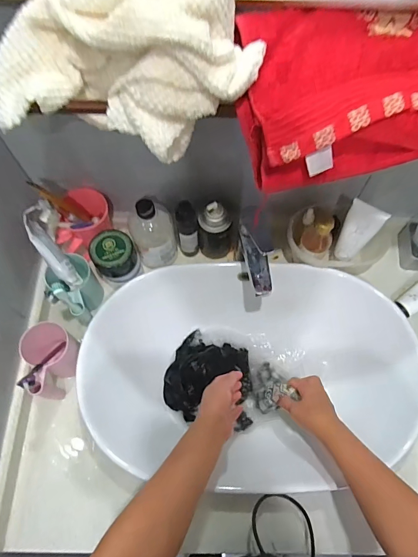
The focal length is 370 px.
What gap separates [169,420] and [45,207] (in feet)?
1.377

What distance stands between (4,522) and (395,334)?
2.325 ft

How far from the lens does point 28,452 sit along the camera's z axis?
0.599 metres

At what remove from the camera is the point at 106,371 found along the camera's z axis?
2.061ft

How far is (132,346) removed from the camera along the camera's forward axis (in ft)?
2.206

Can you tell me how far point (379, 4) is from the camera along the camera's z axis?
0.402m

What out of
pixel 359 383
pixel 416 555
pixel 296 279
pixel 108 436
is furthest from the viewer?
pixel 296 279

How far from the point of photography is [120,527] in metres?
0.345

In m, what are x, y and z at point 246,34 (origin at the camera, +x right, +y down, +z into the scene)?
(0.038, -0.233, 0.388)

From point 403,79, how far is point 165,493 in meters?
0.502

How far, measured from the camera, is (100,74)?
16.52 inches

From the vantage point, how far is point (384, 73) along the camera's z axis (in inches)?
15.59

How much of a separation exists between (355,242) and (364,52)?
319 millimetres

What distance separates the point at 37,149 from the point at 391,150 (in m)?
0.527

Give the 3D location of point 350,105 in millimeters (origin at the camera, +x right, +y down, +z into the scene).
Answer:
(145, -170, 389)

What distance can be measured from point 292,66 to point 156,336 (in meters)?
0.489

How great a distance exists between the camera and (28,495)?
22.48 inches

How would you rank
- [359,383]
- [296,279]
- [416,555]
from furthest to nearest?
[296,279] → [359,383] → [416,555]

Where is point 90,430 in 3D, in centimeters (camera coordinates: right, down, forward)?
(-18.9, 24.8, 56.7)

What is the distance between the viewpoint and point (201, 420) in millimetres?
467

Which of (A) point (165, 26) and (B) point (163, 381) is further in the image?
(B) point (163, 381)

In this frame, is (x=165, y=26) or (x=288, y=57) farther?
(x=288, y=57)

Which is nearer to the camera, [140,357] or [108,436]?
[108,436]
